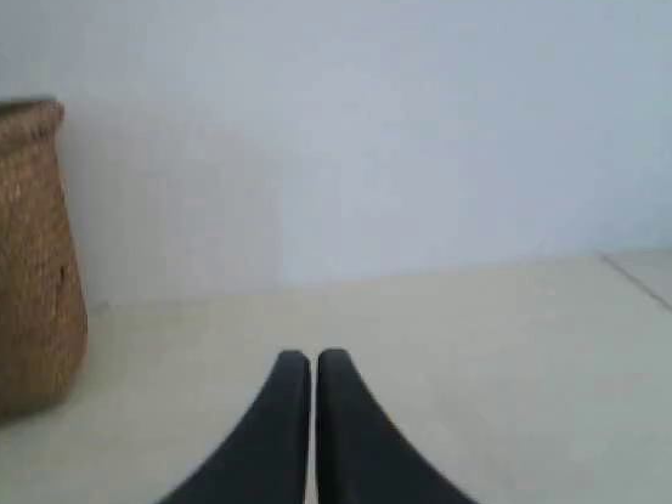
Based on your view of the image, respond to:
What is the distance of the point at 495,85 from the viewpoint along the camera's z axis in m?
0.629

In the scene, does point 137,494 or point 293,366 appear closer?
point 293,366

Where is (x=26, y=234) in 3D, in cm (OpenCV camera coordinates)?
(-25.3, -1.4, 48.5)

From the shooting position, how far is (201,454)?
0.460 metres

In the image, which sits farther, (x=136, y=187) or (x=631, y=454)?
(x=136, y=187)

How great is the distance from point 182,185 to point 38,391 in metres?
0.248

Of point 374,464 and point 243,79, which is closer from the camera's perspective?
point 374,464

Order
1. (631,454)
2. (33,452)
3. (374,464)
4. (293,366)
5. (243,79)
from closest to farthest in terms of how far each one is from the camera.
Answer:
(374,464) < (293,366) < (631,454) < (33,452) < (243,79)

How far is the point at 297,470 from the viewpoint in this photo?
76mm

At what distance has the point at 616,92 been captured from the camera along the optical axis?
0.644 m

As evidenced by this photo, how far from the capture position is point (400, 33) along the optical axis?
59.9cm

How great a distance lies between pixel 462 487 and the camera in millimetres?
407

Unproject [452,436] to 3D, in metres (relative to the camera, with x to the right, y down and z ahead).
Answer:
(0.086, 0.136, 0.454)

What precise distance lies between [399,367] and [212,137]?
0.304 m

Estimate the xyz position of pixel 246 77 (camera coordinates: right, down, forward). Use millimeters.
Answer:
(-92, -179, 603)

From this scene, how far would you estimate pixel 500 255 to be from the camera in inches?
28.11

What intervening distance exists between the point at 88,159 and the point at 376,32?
1.073ft

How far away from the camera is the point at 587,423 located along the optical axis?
455 millimetres

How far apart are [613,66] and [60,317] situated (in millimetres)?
596

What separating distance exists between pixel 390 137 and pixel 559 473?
1.201 feet

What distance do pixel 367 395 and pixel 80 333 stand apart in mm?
529

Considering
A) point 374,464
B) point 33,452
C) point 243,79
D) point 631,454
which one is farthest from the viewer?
point 243,79

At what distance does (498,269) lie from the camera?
2.343 ft
